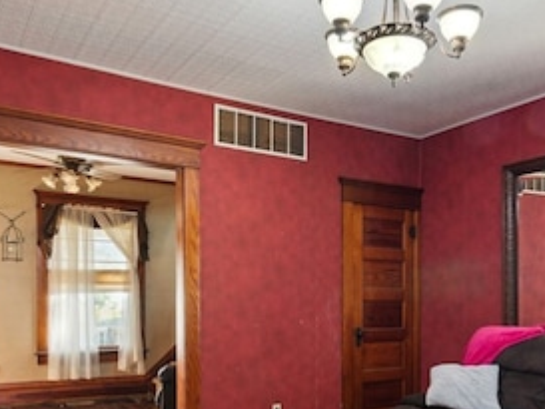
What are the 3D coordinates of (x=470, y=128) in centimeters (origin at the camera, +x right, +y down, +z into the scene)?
(178, -66, 535)

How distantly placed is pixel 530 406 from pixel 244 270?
2.34 meters

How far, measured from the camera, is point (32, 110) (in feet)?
13.2

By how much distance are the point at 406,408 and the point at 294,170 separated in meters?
2.19

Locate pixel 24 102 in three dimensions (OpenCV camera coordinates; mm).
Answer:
(-1595, -633, 4017)

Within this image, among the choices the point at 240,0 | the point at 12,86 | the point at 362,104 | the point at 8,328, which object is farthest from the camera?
the point at 8,328

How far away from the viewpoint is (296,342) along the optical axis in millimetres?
4890

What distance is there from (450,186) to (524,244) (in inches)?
37.3

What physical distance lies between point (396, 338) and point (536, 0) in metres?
3.20

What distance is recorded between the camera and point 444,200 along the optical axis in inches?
217

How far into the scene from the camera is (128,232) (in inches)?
303

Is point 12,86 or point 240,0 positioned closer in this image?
point 240,0

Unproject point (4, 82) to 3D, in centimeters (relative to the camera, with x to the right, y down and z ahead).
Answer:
(-169, -75, 397)

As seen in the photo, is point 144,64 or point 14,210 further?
point 14,210

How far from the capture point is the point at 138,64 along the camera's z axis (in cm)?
426

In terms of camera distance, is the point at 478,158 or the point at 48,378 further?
the point at 48,378

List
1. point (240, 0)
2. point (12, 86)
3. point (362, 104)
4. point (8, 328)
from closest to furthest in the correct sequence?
1. point (240, 0)
2. point (12, 86)
3. point (362, 104)
4. point (8, 328)

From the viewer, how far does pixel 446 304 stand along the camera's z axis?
533 cm

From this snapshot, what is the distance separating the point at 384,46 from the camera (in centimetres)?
244

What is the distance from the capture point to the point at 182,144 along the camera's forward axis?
15.0 ft

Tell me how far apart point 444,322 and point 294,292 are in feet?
4.96

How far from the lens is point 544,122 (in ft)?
15.3

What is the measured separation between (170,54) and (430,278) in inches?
123
